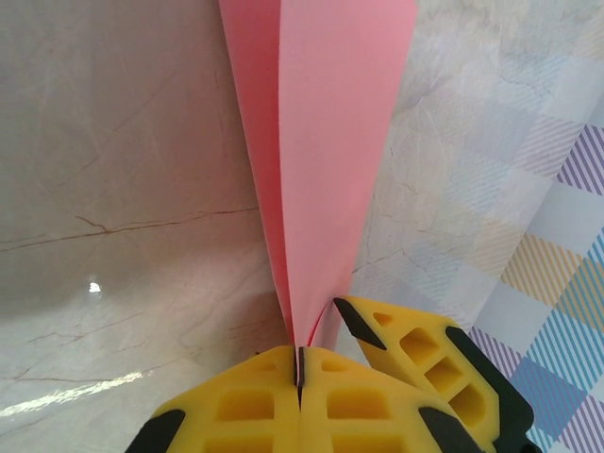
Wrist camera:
In the wrist view, how should the gripper be shifted to sit in line with the paper plane seen at (326, 142)? Give it in m. Digits only. Count right and up as positive.
Answer:
[+0.009, +0.045]
Let me know the depth of the paper plane seen at (326, 142). Give it in m. Digits only.
Answer:
0.117
